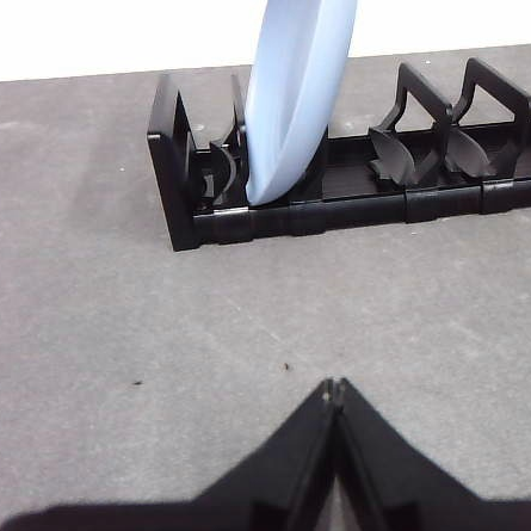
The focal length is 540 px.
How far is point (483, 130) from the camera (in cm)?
47.1
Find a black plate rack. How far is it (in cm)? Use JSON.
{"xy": [446, 170], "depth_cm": 40.2}
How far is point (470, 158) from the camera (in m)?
0.402
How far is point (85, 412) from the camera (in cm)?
25.3
